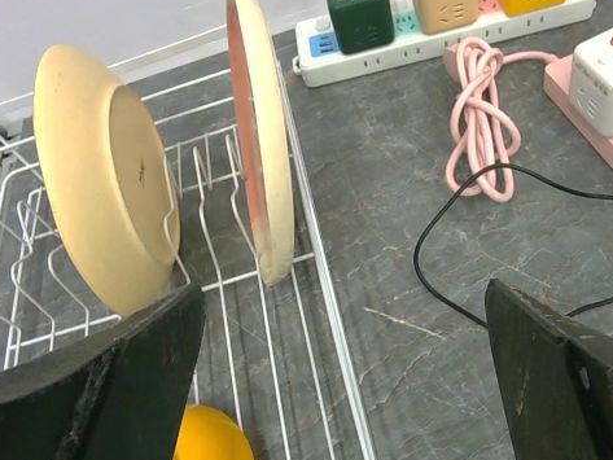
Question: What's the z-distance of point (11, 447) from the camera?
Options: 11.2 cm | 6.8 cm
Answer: 6.8 cm

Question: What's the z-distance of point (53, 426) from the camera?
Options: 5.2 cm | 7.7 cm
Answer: 7.7 cm

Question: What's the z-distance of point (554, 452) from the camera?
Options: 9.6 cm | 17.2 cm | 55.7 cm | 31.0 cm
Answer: 9.6 cm

